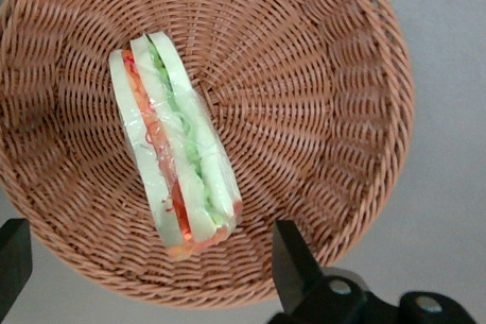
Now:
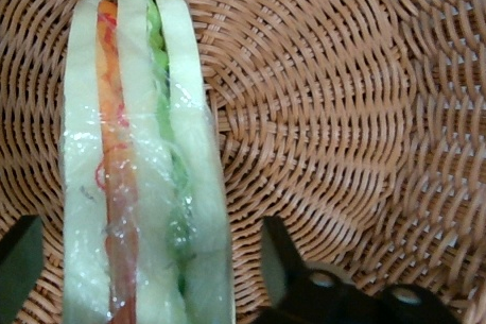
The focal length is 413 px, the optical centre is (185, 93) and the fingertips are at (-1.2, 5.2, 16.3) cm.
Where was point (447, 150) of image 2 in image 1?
[349, 125]
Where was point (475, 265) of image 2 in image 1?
[360, 190]
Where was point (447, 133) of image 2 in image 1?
[349, 114]
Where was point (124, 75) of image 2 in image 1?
[146, 86]
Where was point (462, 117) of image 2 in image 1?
[357, 104]
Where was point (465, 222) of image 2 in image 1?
[358, 165]
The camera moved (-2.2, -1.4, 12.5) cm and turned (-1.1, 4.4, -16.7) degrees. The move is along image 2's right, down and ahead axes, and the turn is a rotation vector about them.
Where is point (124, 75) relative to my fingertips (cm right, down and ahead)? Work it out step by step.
Same point in image 1: (146, 86)
Lens distortion: small
Corrected for the turn = (146, 86) rotated by (1.1, -4.4, 16.7) degrees = (119, 62)
Shift in y = 62 - 75 = -13 px
Pixels from centre = 62 - 93 = -31 px
Depth = (focal length * move down - pixels from centre * move ahead) / shift = (413 * (-1.4) - (-31) * 12.5) / (-13) = (-578.2 - (-387.5)) / (-13) = -190.7 / (-13) = 14.7 cm
Right of the camera = (x - centre x) * depth / focal length = (124 - 185) * 14.7 / 413 = -2.2 cm
Down from the camera = (y - centre y) * depth / focal length = (75 - 93) * 14.7 / 413 = -0.6 cm
Offset = (right, down, depth) - fingertips = (-2.2, -0.6, 14.7) - (-1.2, 5.2, 16.3) = (-1.0, -5.8, -1.6) cm
Between the fingers? no
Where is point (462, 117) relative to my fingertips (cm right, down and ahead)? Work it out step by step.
Same point in image 1: (357, 104)
Lens distortion: small
Corrected for the turn = (357, 104) rotated by (1.1, -4.4, 16.7) degrees = (312, 139)
Shift in x = 312 - 462 = -150 px
Pixels from centre = 312 - 185 = 127 px
Depth = (focal length * move right - pixels from centre * move ahead) / shift = (413 * (-2.2) - 127 * 12.5) / (-150) = (-908.6 - 1587.5) / (-150) = -2496.1 / (-150) = 16.6 cm
Right of the camera = (x - centre x) * depth / focal length = (462 - 185) * 16.6 / 413 = 11.1 cm
Down from the camera = (y - centre y) * depth / focal length = (117 - 93) * 16.6 / 413 = 1.0 cm
Offset = (right, down, depth) - fingertips = (11.1, 1.0, 16.6) - (-1.2, 5.2, 16.3) = (12.3, -4.2, 0.3) cm
Between the fingers? no
